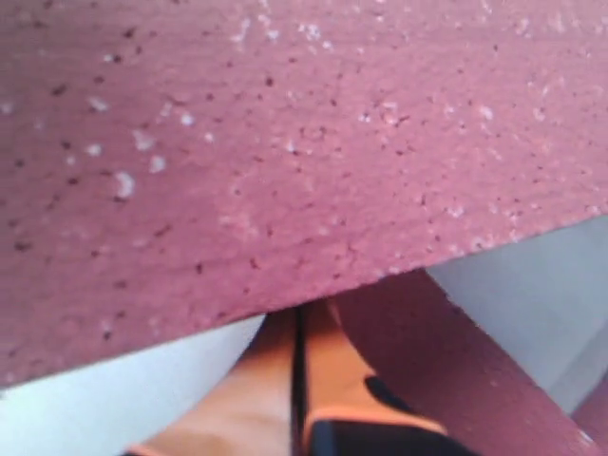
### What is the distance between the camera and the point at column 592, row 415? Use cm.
22.1 centimetres

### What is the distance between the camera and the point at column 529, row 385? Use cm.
18.2 centimetres

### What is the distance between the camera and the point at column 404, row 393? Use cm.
17.8 centimetres

